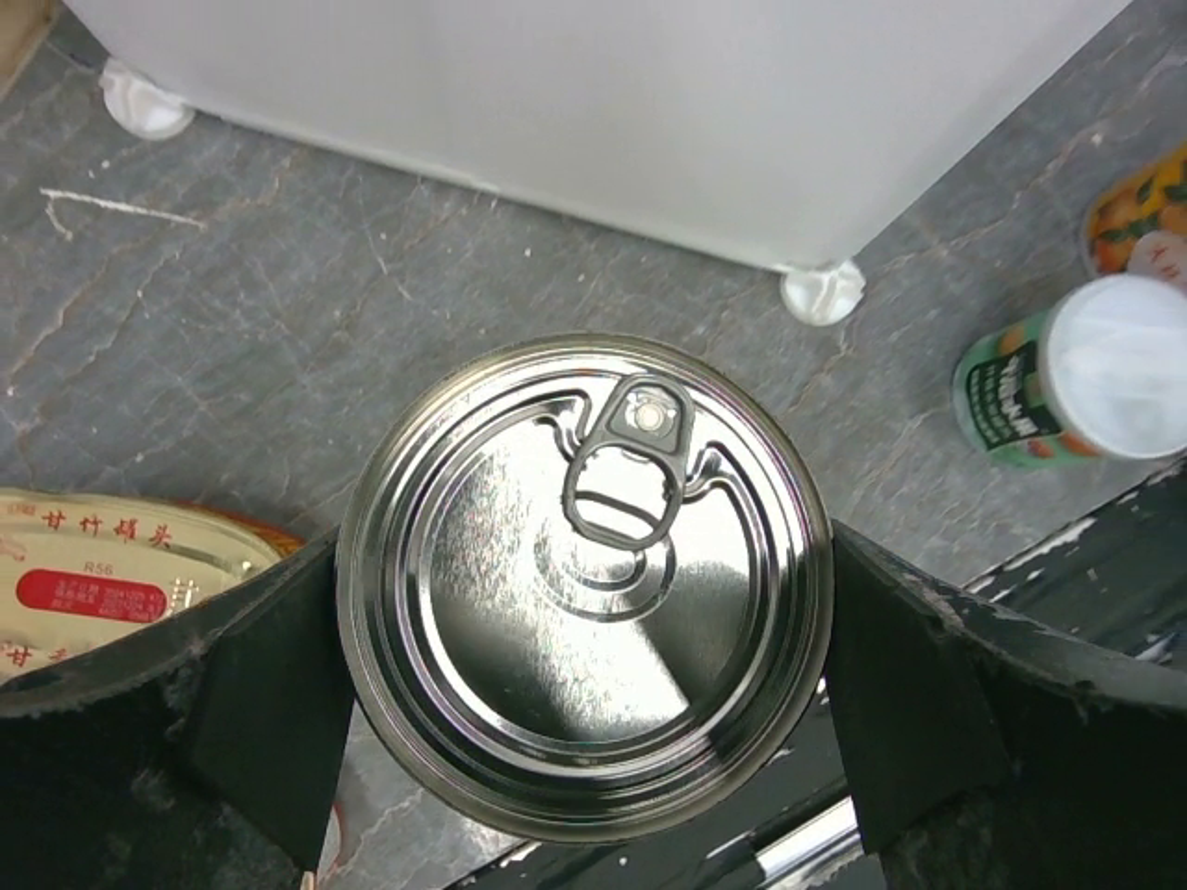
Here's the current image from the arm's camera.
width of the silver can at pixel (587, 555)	7.9 cm
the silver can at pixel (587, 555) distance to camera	11.9 cm
